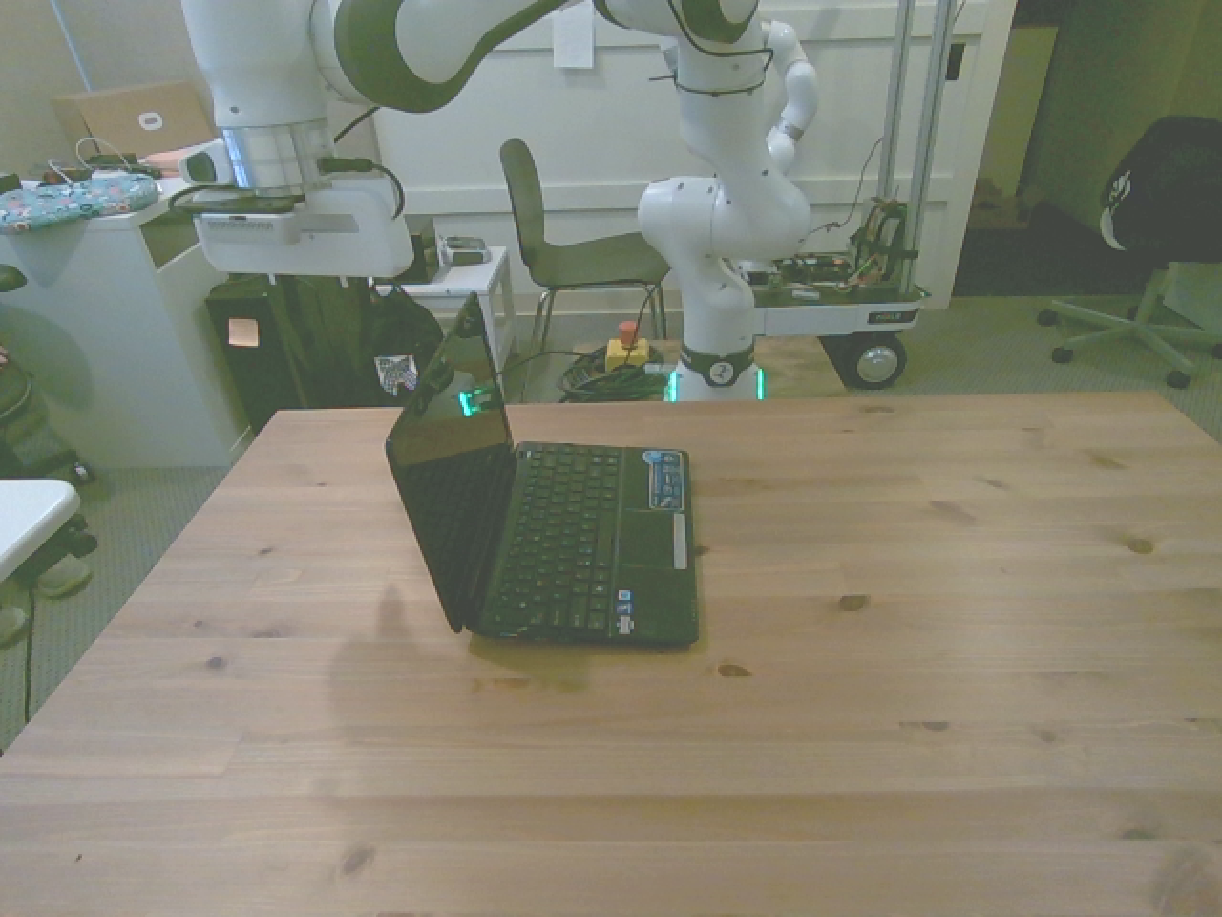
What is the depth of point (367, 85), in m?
0.57
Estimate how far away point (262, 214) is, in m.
0.65
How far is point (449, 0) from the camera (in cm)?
56.4
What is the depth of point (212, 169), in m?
0.62
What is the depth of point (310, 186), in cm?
62.5
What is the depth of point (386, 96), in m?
0.57
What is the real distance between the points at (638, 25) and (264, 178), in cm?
48.7
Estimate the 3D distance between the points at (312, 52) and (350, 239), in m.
0.14
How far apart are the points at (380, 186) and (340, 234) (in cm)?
5.5
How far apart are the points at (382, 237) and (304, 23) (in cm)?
16.9
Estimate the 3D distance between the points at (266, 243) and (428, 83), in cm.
21.3
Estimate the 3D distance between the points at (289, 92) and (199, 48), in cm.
6.6
